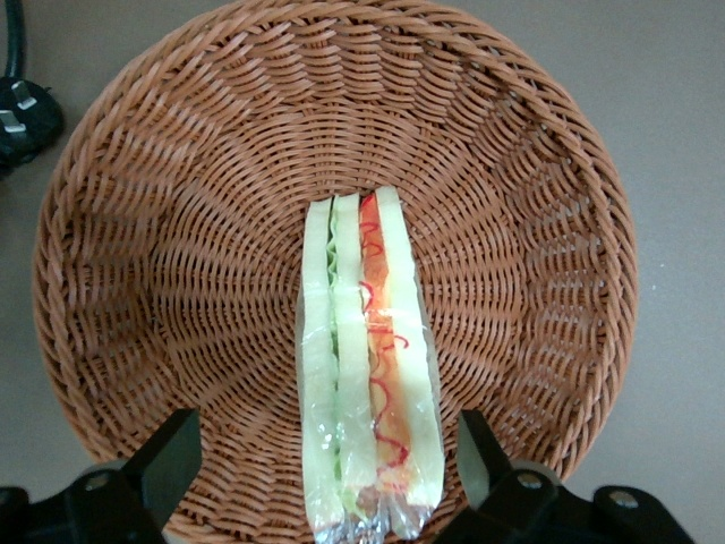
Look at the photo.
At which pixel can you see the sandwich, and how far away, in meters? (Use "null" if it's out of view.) 365,363, 0.172 m
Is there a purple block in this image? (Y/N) N
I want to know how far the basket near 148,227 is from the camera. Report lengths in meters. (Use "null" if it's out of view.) approximately 0.246 m
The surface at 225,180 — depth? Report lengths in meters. approximately 0.242 m
